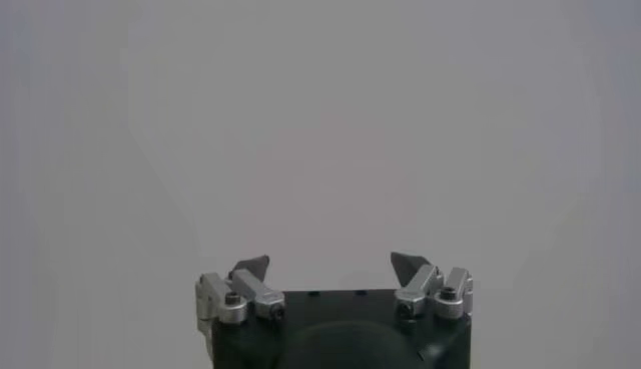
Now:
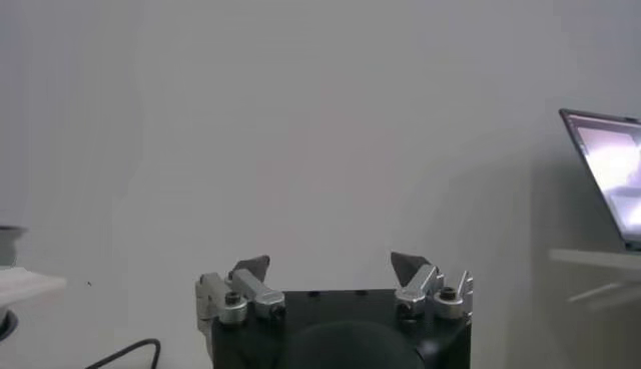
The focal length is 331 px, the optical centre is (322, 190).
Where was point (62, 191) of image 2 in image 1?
[127, 323]
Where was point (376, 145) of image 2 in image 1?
[531, 307]
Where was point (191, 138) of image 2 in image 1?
[274, 274]
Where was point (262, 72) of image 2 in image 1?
[368, 192]
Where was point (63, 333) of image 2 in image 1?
out of view
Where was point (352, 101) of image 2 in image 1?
[492, 236]
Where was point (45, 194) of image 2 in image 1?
[111, 325]
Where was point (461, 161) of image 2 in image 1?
out of view
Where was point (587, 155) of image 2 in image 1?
out of view
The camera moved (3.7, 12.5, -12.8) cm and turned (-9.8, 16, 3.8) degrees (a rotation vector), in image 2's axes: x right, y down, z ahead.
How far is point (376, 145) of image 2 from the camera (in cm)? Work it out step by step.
In image 1: (531, 307)
Lens distortion: small
Without the rotation = (531, 307) rotated by (9.8, -16, -3.8) degrees = (418, 227)
Parallax in y = 227 − 145 = 82 px
Pixels from centre = 227 − 190 = 37 px
Depth = (focal length × move down − pixels from centre × move ahead) ÷ parallax = (331 × 12.5 − 37 × (-12.8)) ÷ 82 = (4137.5 − (-473.6)) ÷ 82 = 4611.1 ÷ 82 = 56.2 cm
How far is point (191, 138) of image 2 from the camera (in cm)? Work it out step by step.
In image 1: (274, 274)
Lens distortion: small
Without the rotation = (274, 274) rotated by (9.8, -16, -3.8) degrees = (180, 226)
Parallax in y = 226 − 138 = 88 px
Pixels from centre = 226 − 190 = 36 px
Depth = (focal length × move down − pixels from centre × move ahead) ÷ parallax = (331 × 12.5 − 36 × (-12.8)) ÷ 88 = (4137.5 − (-460.8)) ÷ 88 = 4598.3 ÷ 88 = 52.3 cm
